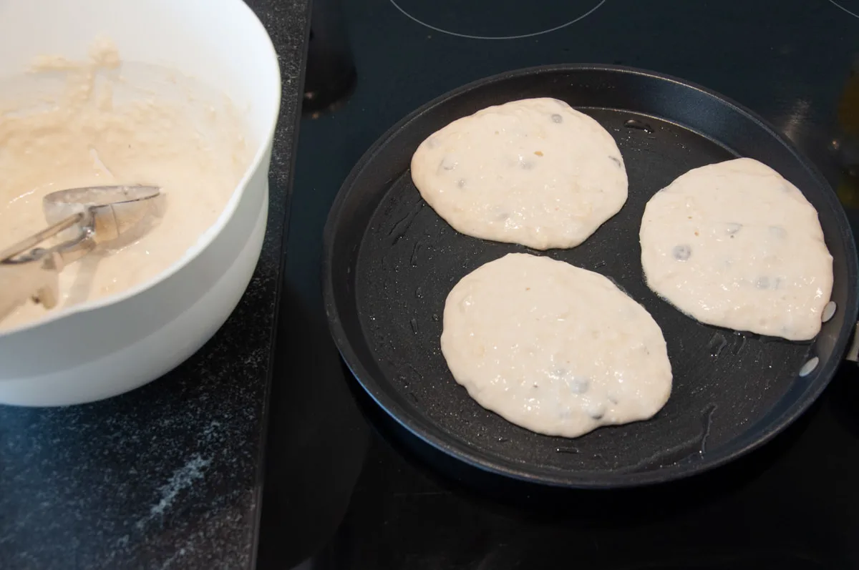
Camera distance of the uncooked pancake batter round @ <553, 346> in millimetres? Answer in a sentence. From the lens, the uncooked pancake batter round @ <553, 346> is about 485 mm away.
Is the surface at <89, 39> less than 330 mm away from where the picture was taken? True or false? False.
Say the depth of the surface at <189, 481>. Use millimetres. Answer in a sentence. The picture puts the surface at <189, 481> at a depth of 434 mm.
